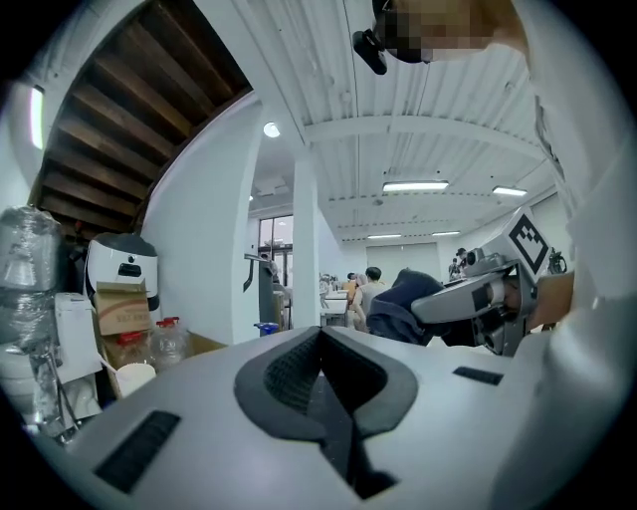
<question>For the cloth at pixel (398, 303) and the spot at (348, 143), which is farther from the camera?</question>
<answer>The spot at (348, 143) is the farther one.</answer>
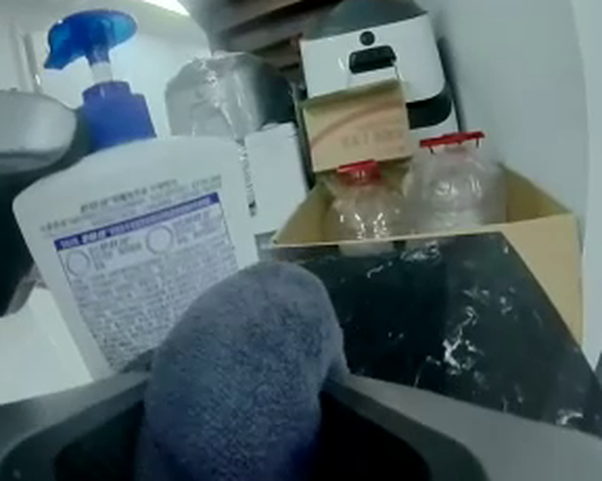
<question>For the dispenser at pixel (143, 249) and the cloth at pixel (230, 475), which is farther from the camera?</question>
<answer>The dispenser is the farther one.</answer>
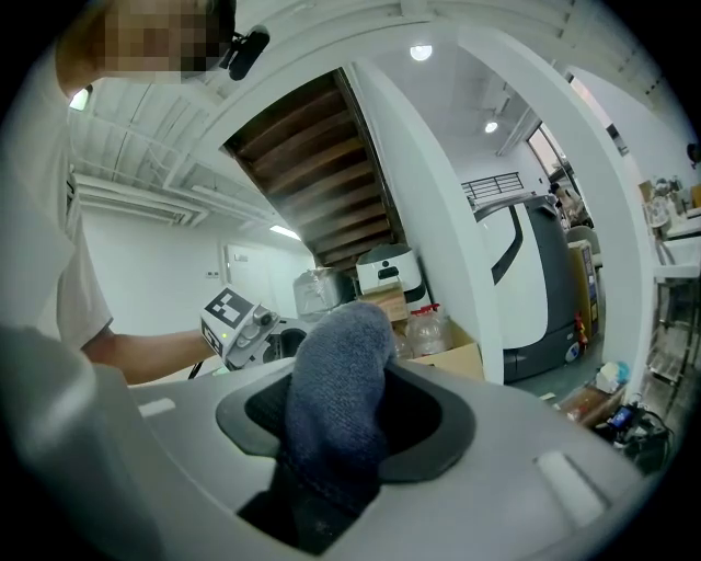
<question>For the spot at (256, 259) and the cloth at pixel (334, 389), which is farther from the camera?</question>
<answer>The spot at (256, 259) is the farther one.</answer>
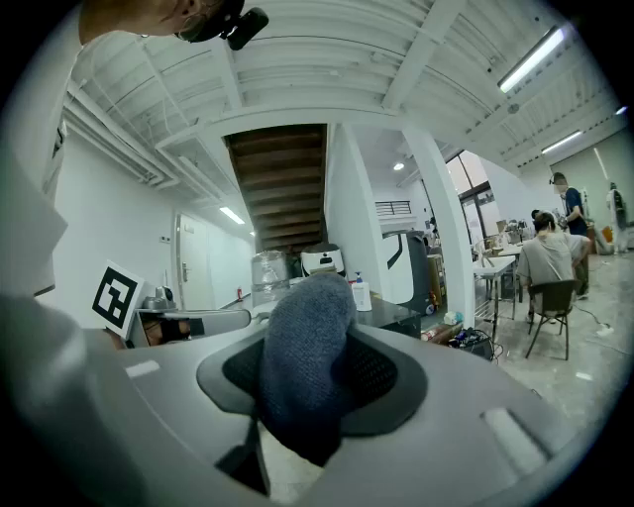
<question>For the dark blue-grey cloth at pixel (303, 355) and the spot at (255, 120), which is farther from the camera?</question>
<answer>The spot at (255, 120) is the farther one.</answer>
